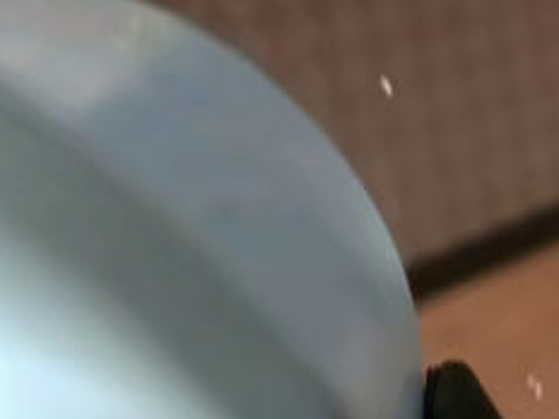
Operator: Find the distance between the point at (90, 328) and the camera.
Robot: 5.4 in
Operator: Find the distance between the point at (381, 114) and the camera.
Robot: 10.9 in
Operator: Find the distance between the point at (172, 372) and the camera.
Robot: 5.4 in
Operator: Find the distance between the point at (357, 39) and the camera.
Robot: 10.5 in
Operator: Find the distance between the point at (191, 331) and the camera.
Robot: 5.2 in
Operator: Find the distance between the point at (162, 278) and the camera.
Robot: 5.1 in
